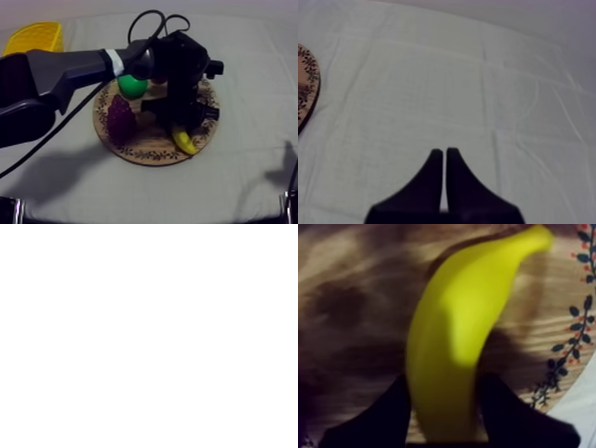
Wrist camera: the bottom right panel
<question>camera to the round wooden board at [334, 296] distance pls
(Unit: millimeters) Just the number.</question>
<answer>110</answer>
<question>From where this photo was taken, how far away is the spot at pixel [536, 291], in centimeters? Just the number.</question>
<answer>10.9</answer>
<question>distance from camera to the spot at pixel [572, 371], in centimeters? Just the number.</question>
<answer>13.2</answer>
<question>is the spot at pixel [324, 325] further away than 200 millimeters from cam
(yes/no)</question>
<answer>no</answer>
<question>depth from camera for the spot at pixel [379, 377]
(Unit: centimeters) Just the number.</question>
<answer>13.5</answer>
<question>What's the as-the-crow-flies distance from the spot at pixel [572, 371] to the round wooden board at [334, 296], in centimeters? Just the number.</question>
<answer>14.9</answer>
